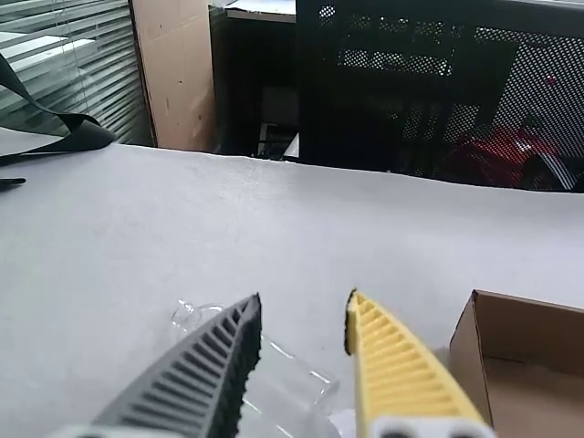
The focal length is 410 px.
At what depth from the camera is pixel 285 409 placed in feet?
0.76

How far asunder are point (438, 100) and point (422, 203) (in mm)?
183

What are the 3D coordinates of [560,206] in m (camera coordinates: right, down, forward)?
(0.284, -0.013, 0.437)

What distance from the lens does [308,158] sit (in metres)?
0.64

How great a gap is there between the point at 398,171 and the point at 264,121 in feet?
3.91

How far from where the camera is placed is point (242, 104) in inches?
61.51

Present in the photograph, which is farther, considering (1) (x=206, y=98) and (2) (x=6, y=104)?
(1) (x=206, y=98)

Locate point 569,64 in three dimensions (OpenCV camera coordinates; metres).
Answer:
(0.317, -0.177, 0.469)

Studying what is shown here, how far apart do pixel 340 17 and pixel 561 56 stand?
25.2 centimetres

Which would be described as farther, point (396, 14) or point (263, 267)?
point (396, 14)

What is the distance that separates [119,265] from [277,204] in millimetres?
154

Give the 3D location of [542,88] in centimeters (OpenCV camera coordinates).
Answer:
(30.4, -15.8, 50.2)

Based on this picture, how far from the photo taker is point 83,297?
293 mm

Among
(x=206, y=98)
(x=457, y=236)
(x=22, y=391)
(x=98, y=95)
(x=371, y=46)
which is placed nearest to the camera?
(x=22, y=391)

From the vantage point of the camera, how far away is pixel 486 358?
26.8 centimetres

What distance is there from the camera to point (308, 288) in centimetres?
31.2

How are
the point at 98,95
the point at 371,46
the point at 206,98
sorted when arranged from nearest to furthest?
the point at 371,46 < the point at 98,95 < the point at 206,98

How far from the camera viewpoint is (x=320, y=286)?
315mm

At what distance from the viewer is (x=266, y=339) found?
0.888 ft

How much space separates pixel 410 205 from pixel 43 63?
0.62 meters

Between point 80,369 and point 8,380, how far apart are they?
0.04m

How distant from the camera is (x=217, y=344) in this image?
3.97 inches

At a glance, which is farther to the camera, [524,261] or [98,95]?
[98,95]
